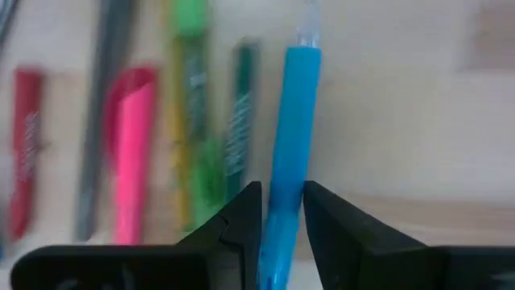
If this photo were mirrored left to right, would the red crayon end up on the right half?
Yes
A puck slides from the red crayon horizontally toward the right border of the image. Will it go over the image's central vertical line?
Yes
